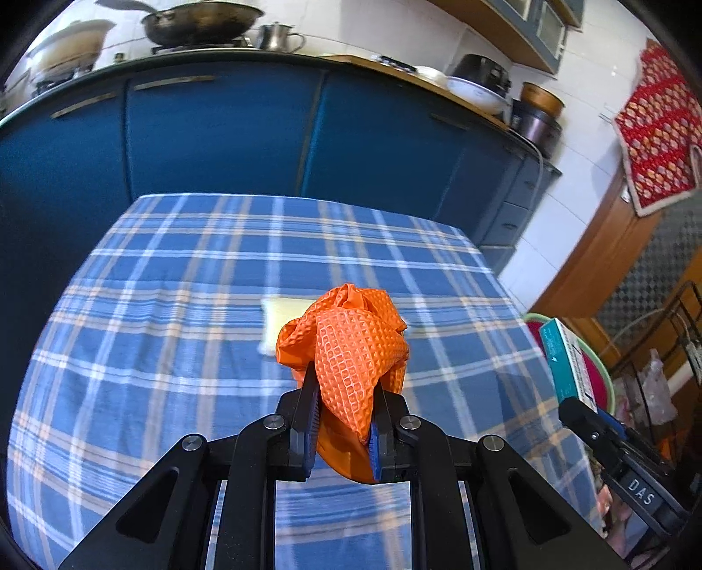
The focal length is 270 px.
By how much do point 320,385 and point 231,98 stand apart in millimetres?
523

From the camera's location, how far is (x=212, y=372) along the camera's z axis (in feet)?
0.59

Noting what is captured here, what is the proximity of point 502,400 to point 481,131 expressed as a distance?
786 mm

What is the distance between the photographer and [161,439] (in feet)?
0.43

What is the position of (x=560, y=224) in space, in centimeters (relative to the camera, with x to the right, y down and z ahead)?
(110.0, -38.0, 101.4)

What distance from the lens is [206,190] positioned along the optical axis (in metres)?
0.48

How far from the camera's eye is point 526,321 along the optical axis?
364mm

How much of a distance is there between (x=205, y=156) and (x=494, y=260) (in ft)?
4.43

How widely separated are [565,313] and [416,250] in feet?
3.94

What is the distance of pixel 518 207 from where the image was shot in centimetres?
101.6

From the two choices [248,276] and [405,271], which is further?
[405,271]

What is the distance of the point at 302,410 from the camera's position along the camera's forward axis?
0.08m

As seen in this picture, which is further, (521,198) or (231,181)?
(521,198)

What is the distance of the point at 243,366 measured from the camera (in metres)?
0.19

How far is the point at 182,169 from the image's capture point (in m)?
0.42

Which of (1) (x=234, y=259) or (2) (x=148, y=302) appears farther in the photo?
(1) (x=234, y=259)

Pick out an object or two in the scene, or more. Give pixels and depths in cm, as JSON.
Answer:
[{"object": "crumpled orange waffle cloth", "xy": [351, 346], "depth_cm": 9.2}, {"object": "blue plaid tablecloth", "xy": [175, 350], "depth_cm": 18.2}]

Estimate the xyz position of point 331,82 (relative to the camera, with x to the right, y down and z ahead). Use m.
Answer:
(-0.027, -0.433, 0.411)
